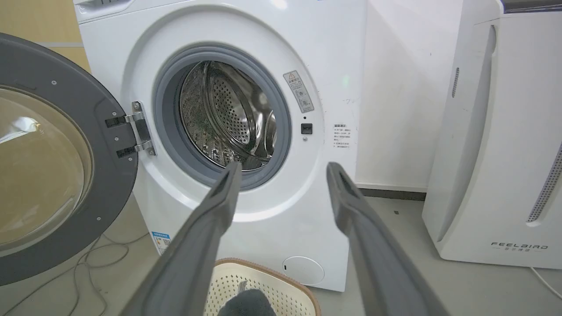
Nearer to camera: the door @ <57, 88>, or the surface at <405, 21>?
the door @ <57, 88>

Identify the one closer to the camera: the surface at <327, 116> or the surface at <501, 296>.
the surface at <327, 116>

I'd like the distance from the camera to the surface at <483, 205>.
approx. 539 millimetres

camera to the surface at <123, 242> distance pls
approx. 851 millimetres

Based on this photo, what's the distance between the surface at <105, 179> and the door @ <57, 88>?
approx. 204 millimetres

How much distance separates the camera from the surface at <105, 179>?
approx. 478 millimetres

